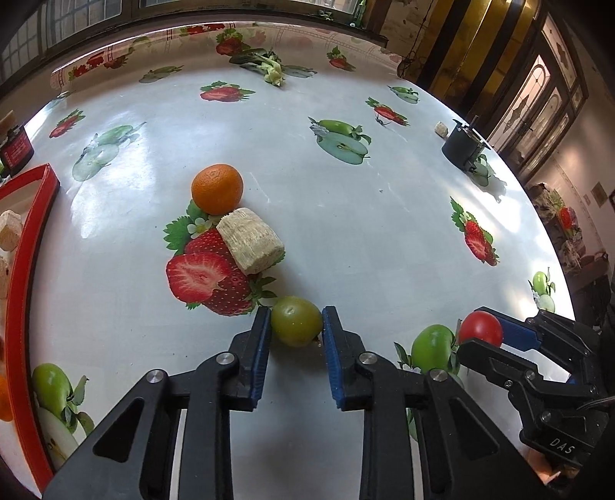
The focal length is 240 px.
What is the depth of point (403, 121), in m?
0.328
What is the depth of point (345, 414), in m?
0.108
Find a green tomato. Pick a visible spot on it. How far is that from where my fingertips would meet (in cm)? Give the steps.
Where the fingertips would meet: pixel (294, 314), depth ≈ 13.1 cm
Green tomato: pixel (295, 318), depth ≈ 11.0 cm
Ahead = object depth − fingertip depth = 11.0 − 13.1 = -2.1 cm
Right of the fingertips ≈ 0.0 cm
Down from the fingertips ≈ -0.3 cm
Total distance = √(ahead² + right² + down²) = √((-2.1)² + 0.0² + (-0.3)²) = 2.1 cm
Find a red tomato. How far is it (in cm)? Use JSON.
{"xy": [481, 325], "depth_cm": 10.0}
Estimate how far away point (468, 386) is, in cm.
12.4
